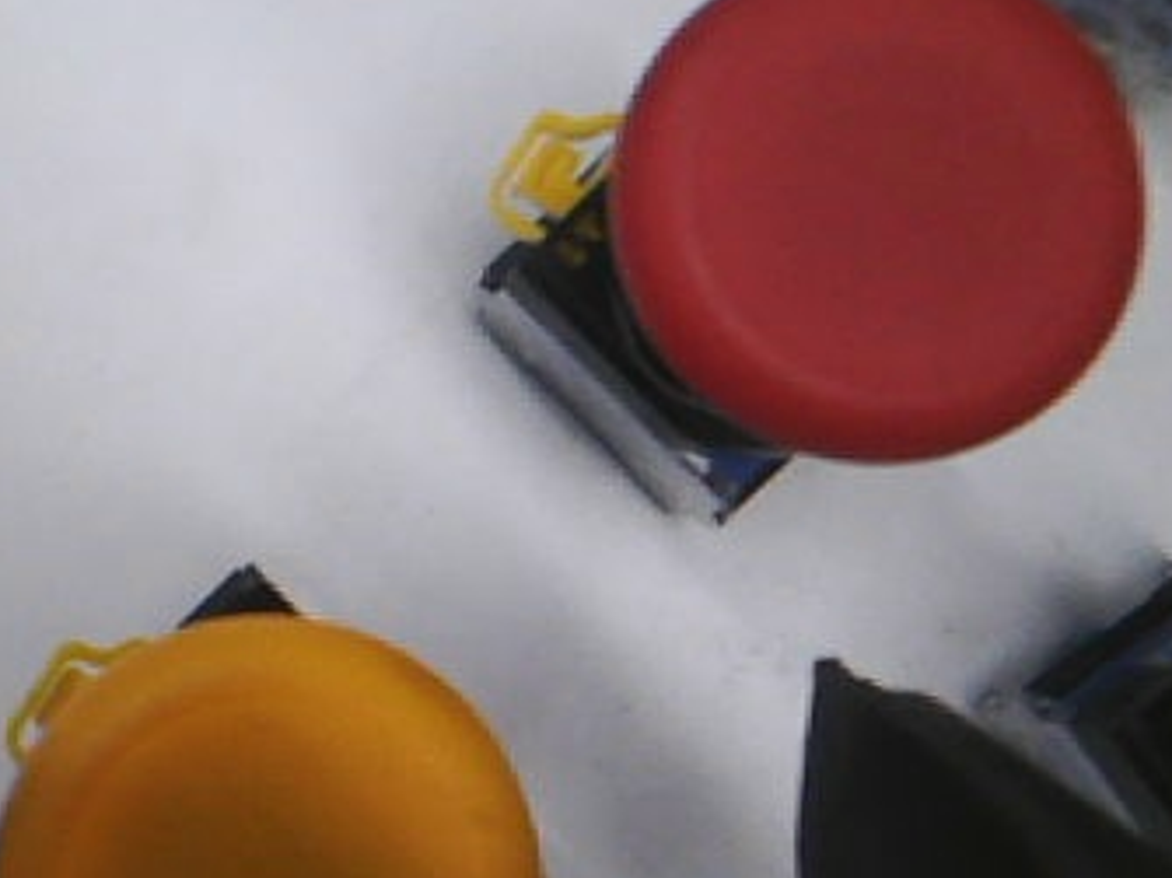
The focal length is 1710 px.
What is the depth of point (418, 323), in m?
0.196
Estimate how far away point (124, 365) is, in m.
0.194
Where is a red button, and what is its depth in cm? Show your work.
Location: (876, 159)
Opposite edges: (613, 204), (1142, 204)
Size in pixels = 1142 - 613 = 529 px
Physical size ~ 3.7 cm
Depth = focal length * physical size / size in pixels = 1710 * 3.7 / 529 = 12.0 cm
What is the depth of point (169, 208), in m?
0.196
